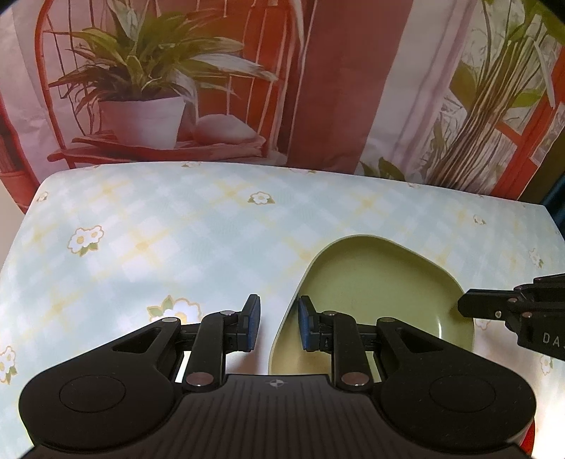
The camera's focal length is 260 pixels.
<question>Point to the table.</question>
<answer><177, 240></answer>
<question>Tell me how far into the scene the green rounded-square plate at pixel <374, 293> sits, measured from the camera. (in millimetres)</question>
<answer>188 mm, roughly.</answer>
